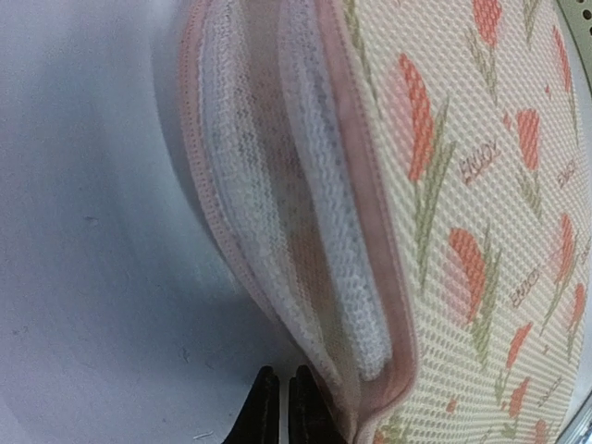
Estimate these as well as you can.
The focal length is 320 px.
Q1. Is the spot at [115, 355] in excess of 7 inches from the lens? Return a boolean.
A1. false

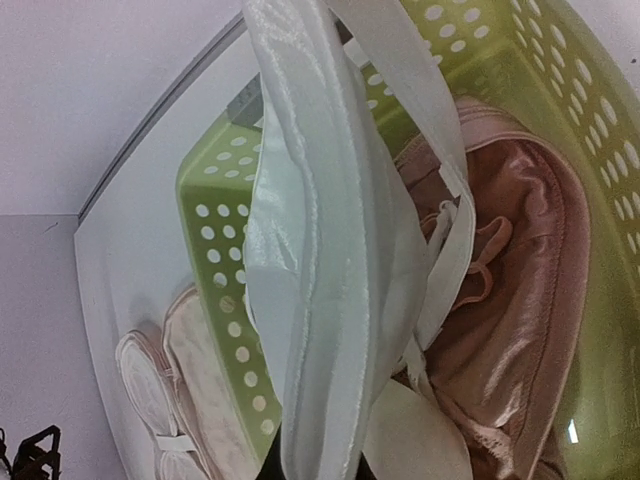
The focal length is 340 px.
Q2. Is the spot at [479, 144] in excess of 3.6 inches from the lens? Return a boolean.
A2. true

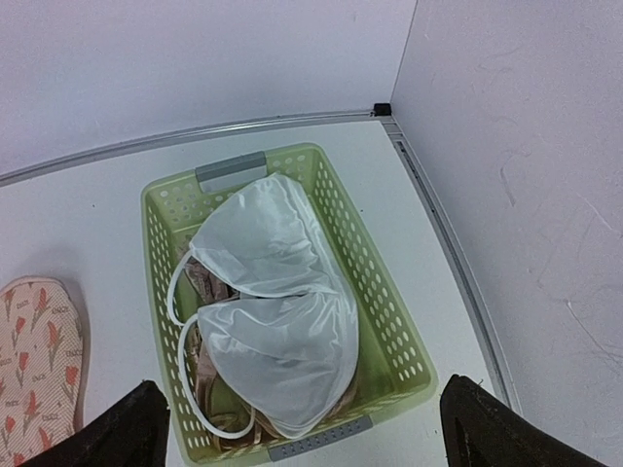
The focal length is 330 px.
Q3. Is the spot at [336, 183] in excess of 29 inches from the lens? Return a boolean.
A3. false

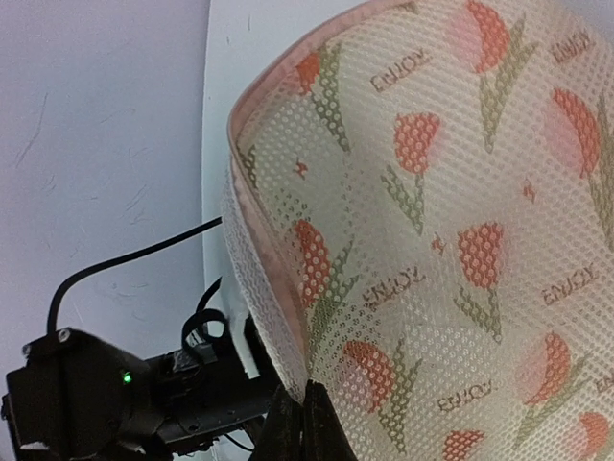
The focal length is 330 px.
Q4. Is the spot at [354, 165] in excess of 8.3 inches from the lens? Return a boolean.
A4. false

